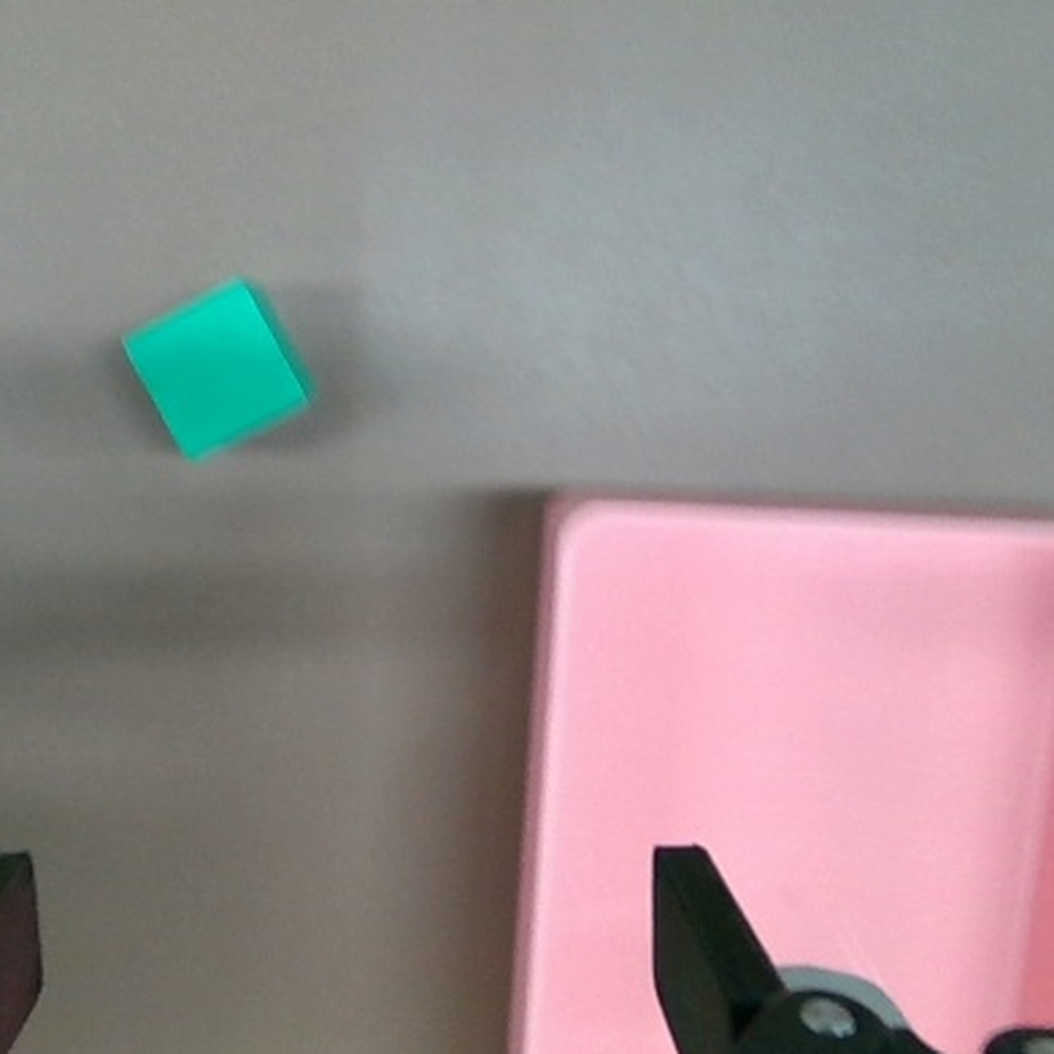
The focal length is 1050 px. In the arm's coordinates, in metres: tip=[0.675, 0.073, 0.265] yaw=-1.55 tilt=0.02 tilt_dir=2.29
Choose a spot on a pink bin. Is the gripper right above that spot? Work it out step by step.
Pink bin: pixel (893, 776)
Going straight down, the gripper lands at: (389, 550)
Gap right in the image ≈ 0.209 m
Gap up in the image ≈ -0.099 m
Image right, in the arm's axes = (cos(yaw), sin(yaw)) = (cos(-1.55), sin(-1.55)) = (0.021, -1.000)
Image up, in the arm's axes = (-sin(yaw), cos(yaw)) = (1.000, 0.021)
Move = gap right × image right + gap up × image up = 0.209 × (0.021, -1.000) + (-0.099) × (1.000, 0.021) = (-0.095, -0.211) m
New position = tip + move = (0.675, 0.073) + (-0.095, -0.211) = (0.580, -0.138) m
Length of the move = √((-0.095)² + (-0.211)²) = 0.231 m
Lined up (within 0.02 m)? 0.231 ≥ 0.02, so no
